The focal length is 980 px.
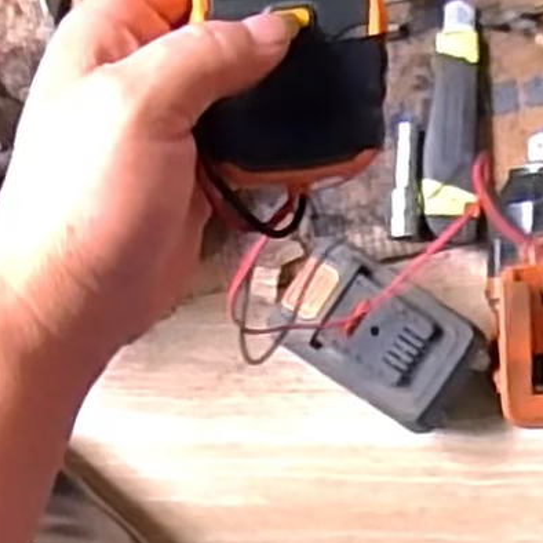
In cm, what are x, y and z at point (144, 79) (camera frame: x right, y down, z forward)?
(-3.4, -5.1, 26.2)

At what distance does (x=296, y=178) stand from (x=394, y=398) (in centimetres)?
30.7

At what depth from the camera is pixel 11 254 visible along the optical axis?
264mm

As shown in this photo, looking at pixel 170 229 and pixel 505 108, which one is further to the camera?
pixel 505 108

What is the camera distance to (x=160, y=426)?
2.247 ft

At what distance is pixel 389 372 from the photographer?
602mm

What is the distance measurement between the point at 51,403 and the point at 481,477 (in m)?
0.459

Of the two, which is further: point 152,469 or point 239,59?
point 152,469

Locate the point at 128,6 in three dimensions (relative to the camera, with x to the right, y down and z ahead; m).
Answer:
(-0.043, -0.079, 0.296)

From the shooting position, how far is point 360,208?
26.86 inches

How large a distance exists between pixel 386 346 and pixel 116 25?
352 millimetres

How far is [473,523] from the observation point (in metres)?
0.667

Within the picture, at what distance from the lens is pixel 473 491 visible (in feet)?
2.199

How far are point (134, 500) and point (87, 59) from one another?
46.2cm

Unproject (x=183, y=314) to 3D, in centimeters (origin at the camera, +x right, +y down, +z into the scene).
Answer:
(-6.2, 3.1, 68.7)

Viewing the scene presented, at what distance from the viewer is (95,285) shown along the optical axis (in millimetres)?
268

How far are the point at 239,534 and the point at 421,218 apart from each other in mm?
251

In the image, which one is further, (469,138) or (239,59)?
(469,138)

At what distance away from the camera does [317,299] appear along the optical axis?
0.601m

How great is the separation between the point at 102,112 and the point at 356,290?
36.2 centimetres

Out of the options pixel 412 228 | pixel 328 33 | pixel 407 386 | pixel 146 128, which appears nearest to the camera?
pixel 146 128

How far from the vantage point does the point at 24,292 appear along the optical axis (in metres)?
0.261

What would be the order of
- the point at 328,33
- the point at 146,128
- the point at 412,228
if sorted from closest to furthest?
the point at 146,128 → the point at 328,33 → the point at 412,228
